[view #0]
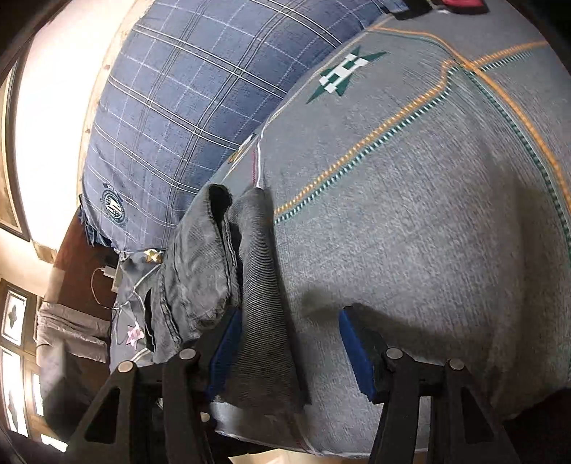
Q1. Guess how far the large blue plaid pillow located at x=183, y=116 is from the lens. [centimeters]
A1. 38.9 centimetres

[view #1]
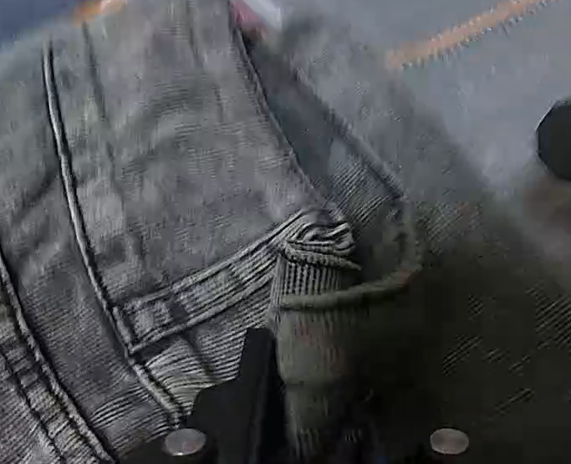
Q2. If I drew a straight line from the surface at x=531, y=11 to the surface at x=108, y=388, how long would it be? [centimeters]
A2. 21.6 centimetres

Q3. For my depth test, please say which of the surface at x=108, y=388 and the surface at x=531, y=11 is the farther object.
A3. the surface at x=531, y=11

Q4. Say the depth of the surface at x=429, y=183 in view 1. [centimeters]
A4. 14.9 centimetres

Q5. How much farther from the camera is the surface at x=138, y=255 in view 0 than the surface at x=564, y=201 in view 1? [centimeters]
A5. 54.4 centimetres

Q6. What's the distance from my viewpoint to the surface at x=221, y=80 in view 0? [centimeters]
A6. 33.9 centimetres

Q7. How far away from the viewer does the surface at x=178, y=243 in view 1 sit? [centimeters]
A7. 14.8 centimetres

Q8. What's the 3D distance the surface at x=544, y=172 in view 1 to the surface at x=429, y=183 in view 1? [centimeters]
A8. 3.9 centimetres

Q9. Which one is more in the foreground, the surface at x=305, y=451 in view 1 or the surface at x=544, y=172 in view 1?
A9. the surface at x=305, y=451 in view 1

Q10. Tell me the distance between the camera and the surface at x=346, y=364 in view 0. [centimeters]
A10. 9.8 centimetres

